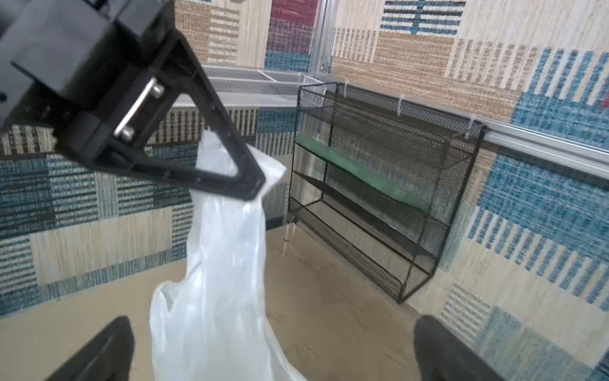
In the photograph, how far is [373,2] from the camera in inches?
24.68

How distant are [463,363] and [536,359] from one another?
624 mm

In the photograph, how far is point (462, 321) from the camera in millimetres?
633

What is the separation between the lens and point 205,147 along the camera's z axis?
150 millimetres

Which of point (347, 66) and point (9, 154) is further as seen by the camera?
point (347, 66)

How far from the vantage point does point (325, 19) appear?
0.705 m

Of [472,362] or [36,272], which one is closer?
[472,362]

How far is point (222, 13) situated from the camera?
0.553 m

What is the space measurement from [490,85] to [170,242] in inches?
27.75

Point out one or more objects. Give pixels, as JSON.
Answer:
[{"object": "film", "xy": [222, 295]}]

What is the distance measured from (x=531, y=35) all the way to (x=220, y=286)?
0.550 m

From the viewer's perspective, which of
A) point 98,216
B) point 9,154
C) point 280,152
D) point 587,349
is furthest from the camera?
point 280,152

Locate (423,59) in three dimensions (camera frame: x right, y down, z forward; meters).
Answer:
(0.222, -0.234, 0.581)

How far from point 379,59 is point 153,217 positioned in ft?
1.934

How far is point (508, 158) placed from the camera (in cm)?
52.5

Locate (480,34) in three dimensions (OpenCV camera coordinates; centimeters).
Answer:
(28.5, -24.1, 50.6)

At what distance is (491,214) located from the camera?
1.849 ft

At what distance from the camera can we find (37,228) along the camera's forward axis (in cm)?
49.4
